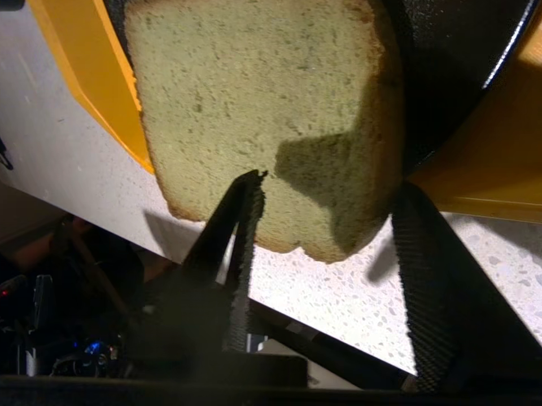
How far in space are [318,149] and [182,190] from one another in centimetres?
8.4

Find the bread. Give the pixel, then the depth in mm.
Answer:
[261,96], 132 mm

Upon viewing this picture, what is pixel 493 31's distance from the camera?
0.091 meters

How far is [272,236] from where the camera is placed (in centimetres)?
14.4

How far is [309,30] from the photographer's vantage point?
0.364ft

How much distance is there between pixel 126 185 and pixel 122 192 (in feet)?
0.055

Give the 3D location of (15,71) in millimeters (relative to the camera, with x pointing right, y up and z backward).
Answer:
(-257, 132, -382)

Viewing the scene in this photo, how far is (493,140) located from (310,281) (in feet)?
0.424

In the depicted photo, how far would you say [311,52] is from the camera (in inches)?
4.46

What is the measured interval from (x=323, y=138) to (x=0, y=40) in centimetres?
39.3

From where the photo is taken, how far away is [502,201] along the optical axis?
0.322 feet

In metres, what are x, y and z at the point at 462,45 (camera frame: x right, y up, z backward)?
(0.052, 0.043, -0.097)

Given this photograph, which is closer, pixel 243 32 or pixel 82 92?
pixel 243 32

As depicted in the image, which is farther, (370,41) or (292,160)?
(292,160)

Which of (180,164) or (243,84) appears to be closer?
(243,84)

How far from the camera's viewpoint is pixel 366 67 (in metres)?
0.104

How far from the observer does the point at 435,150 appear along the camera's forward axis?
11.7cm

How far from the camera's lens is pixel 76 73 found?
0.789ft
